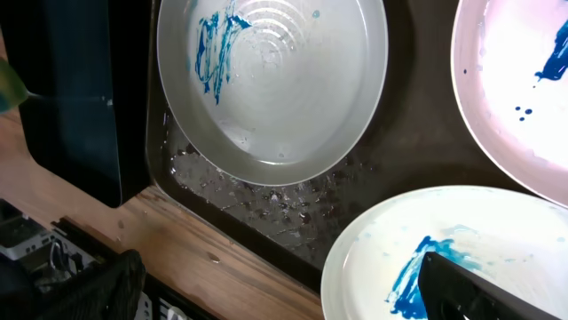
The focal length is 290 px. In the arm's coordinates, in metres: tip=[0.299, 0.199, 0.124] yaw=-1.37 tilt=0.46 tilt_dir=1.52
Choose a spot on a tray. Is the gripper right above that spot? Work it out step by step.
Tray: at (417, 151)
Going straight down, the gripper lands at: (361, 156)
Gap right in the picture ≈ 0.035 m
Gap up in the picture ≈ 0.008 m
Picture right, in the arm's axes = (cos(yaw), sin(yaw)) = (cos(-1.37), sin(-1.37)) = (0.199, -0.980)
Picture up, in the arm's axes = (-sin(yaw), cos(yaw)) = (0.980, 0.199)
Move = gap right * picture right + gap up * picture up = 0.035 * (0.199, -0.980) + 0.008 * (0.980, 0.199) = (0.015, -0.033) m
Goal = tip + move = (0.299, 0.199) + (0.015, -0.033) = (0.314, 0.166) m
Distance to move = sqrt(0.015^2 + (-0.033)^2) = 0.036 m
Lined up (within 0.02 m)? 0.036 >= 0.02, so no
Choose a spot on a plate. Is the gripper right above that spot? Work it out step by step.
Plate: at (493, 228)
Going straight down, the gripper lands at: (361, 156)
Gap right in the picture ≈ 0.084 m
Gap up in the picture ≈ -0.031 m
Picture right, in the arm's axes = (cos(yaw), sin(yaw)) = (cos(-1.37), sin(-1.37)) = (0.199, -0.980)
Picture up, in the arm's axes = (-sin(yaw), cos(yaw)) = (0.980, 0.199)
Move = gap right * picture right + gap up * picture up = 0.084 * (0.199, -0.980) + (-0.031) * (0.980, 0.199) = (-0.014, -0.088) m
Goal = tip + move = (0.299, 0.199) + (-0.014, -0.088) = (0.285, 0.111) m
Distance to move = sqrt((-0.014)^2 + (-0.088)^2) = 0.089 m
Lined up (within 0.02 m)? 0.089 >= 0.02, so no
